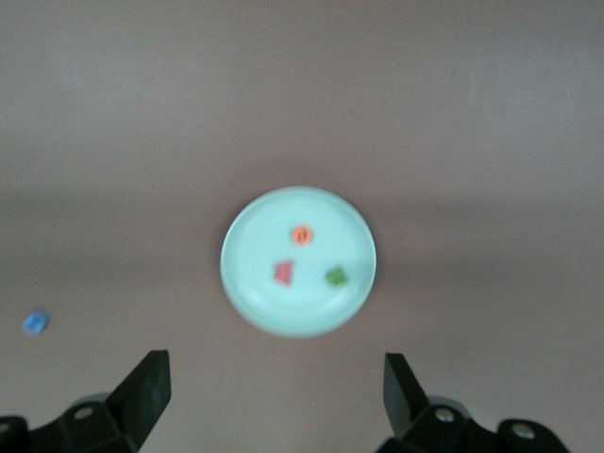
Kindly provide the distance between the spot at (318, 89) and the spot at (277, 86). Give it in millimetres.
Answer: About 49 mm.
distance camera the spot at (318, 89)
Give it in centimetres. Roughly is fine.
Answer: About 44 cm.
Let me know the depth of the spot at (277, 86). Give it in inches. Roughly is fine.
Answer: About 17 in.
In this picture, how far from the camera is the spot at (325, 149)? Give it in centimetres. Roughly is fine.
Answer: About 46 cm.
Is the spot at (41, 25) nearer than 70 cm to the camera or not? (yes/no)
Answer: Yes.
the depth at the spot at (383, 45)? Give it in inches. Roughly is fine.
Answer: About 17 in.
